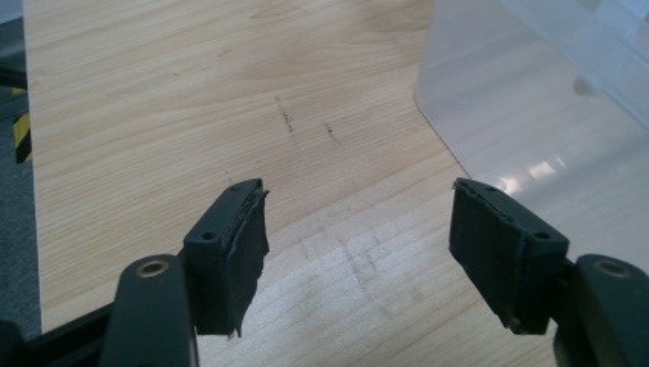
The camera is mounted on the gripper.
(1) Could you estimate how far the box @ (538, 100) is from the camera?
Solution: 11.9 cm.
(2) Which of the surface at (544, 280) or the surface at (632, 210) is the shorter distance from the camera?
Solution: The surface at (544, 280).
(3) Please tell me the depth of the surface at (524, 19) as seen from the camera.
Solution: 10.3 cm.
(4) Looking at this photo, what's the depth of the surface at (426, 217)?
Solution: 16.8 cm.
